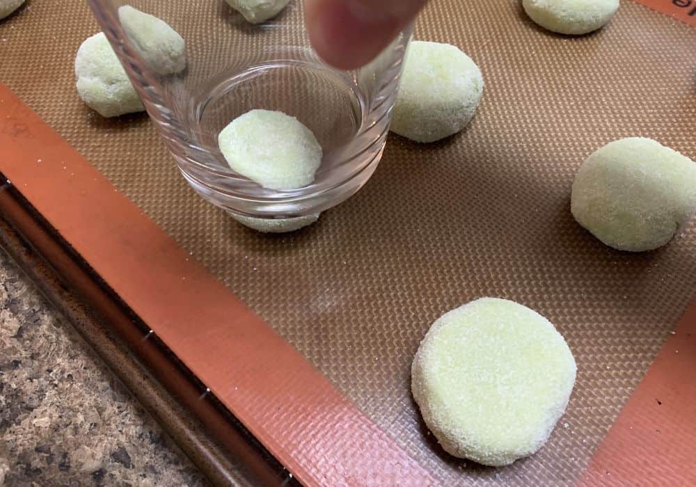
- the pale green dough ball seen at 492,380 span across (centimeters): 4.5
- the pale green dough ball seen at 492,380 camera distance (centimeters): 22.9
